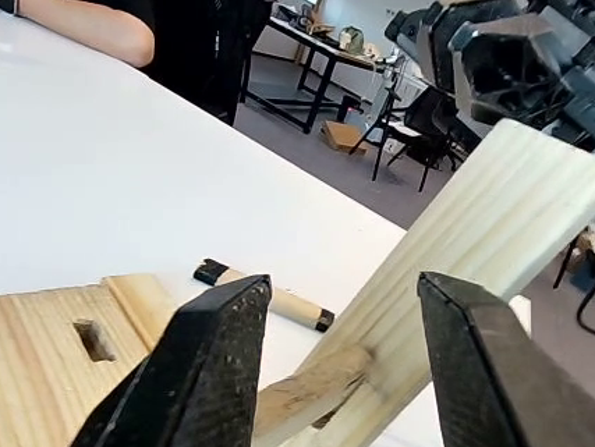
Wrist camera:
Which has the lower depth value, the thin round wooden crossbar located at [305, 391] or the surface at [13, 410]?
The thin round wooden crossbar located at [305, 391].

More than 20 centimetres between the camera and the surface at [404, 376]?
No.

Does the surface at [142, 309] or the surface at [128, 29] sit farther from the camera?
The surface at [128, 29].

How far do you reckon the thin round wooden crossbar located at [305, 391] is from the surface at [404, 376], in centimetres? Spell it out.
Three centimetres.

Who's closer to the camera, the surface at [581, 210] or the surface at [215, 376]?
The surface at [215, 376].

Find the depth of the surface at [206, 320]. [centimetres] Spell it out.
Seven centimetres.

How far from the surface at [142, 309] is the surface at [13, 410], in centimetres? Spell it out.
Eight centimetres.

